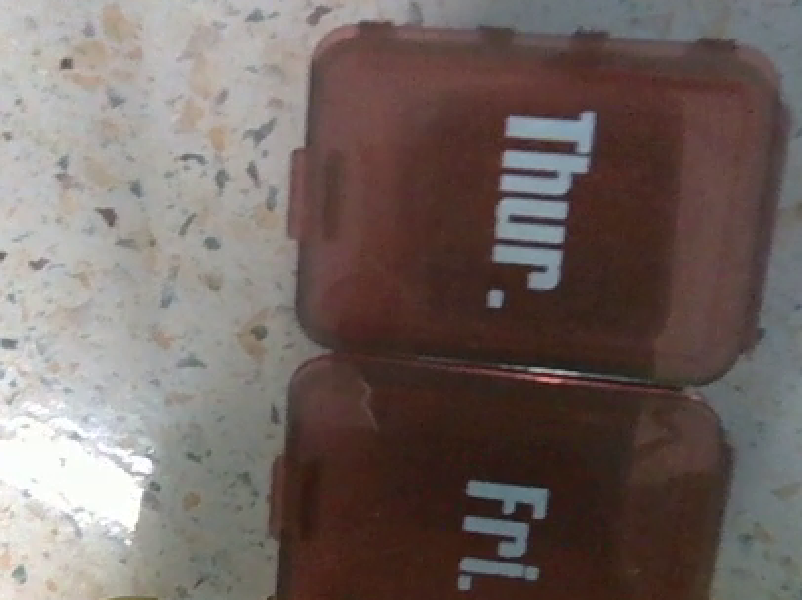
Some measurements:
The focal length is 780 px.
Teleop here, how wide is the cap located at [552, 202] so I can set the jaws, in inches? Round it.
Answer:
Somewhere near 1 in.
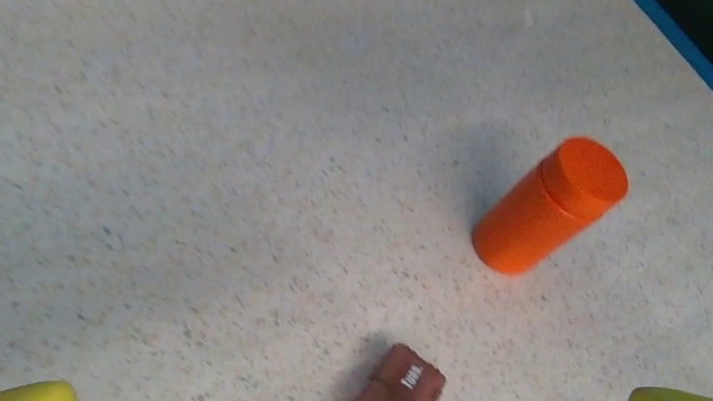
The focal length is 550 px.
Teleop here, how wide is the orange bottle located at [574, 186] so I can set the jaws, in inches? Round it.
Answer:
Somewhere near 2 in.
